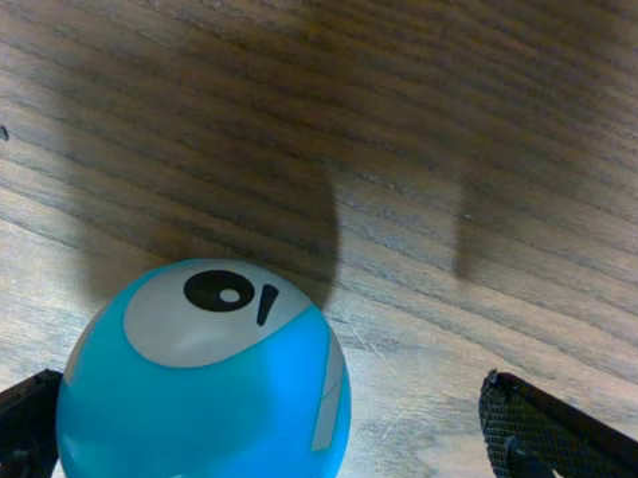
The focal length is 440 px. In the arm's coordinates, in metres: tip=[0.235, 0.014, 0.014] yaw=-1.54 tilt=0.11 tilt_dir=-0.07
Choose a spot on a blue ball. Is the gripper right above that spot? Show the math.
Blue ball: at (206, 391)
Where the gripper would land: (266, 328)
Offset right in the picture ≈ -0.009 m
Offset up in the picture ≈ 0.018 m, ignoring height (the point only appears below the landing spot because of the viewpoint)
Picture right, in the arm's axes = (cos(yaw), sin(yaw)) = (cos(-1.54), sin(-1.54)) = (0.031, -1.000)
Picture up, in the arm's axes = (-sin(yaw), cos(yaw)) = (1.000, 0.031)
Move = offset right × picture right + offset up × picture up = -0.009 × (0.031, -1.000) + 0.018 × (1.000, 0.031) = (0.018, 0.010) m
New position = tip + move = (0.235, 0.014) + (0.018, 0.010) = (0.253, 0.024) m
Distance to move = √(0.018² + 0.010²) = 0.021 m
Lined up (within 0.02 m)? 0.021 ≥ 0.02, so no
